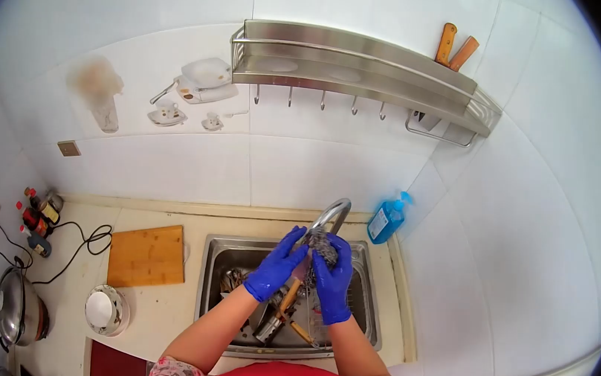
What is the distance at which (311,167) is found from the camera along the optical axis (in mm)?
710

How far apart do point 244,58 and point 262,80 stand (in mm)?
130

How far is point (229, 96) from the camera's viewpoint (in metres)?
0.506

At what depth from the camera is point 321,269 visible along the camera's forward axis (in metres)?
0.374

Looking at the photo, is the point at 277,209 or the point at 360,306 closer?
the point at 360,306

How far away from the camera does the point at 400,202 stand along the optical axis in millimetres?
739

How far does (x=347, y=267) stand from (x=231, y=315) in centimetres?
21.0

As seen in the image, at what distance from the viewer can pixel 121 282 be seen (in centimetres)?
58.7

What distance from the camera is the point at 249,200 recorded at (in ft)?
2.671

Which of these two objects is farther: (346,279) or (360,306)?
(360,306)

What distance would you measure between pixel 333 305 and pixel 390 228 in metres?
0.522

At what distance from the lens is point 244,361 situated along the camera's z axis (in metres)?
0.527

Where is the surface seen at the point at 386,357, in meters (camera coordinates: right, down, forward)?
(0.297, 0.551, 0.566)

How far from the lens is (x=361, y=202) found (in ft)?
2.835

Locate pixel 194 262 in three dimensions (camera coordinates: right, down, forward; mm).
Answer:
(-365, 255, 701)

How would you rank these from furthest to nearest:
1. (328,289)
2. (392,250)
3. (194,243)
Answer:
(392,250)
(194,243)
(328,289)

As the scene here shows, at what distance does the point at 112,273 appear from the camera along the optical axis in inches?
23.26

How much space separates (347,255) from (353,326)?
0.449ft

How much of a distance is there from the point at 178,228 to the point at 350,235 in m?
0.700

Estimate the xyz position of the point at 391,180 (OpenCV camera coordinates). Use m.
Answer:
(0.322, -0.030, 0.766)

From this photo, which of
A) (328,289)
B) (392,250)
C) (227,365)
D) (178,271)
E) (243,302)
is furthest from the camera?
(392,250)

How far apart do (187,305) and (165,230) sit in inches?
11.88

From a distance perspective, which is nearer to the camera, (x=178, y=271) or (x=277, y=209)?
(x=178, y=271)
